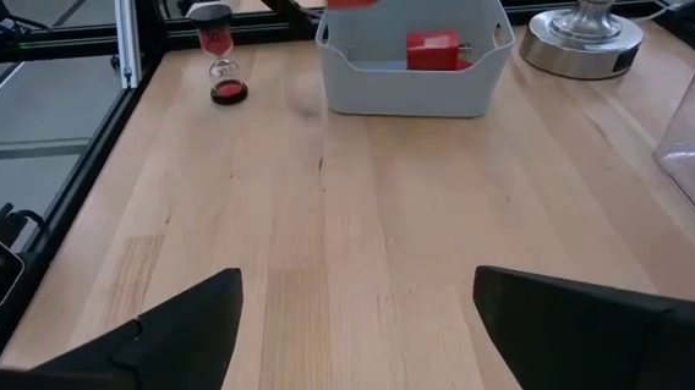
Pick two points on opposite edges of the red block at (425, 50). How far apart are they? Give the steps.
Actual span ≈ 5.3 cm
Edges: (406, 50), (458, 50)
Span in pixels = 458 - 406 = 52 px
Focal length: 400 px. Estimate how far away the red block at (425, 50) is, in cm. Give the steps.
Distance from the camera = focal length × actual span / span in pixels = 400 × 5.3 / 52 = 40.8 cm
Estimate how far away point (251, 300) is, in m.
0.297
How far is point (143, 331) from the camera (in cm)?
6.9
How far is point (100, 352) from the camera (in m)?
0.062
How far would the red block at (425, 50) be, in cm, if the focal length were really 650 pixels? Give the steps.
Distance from the camera = focal length × actual span / span in pixels = 650 × 5.3 / 52 = 66.2 cm
